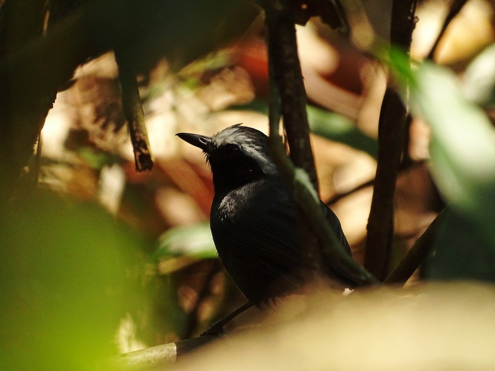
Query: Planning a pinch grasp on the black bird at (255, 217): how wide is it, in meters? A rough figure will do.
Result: Roughly 0.04 m.
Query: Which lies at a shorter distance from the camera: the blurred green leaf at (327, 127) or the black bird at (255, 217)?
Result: It looks like the black bird is nearer.
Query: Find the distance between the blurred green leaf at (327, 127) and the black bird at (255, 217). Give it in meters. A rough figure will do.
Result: I get 0.08 m.
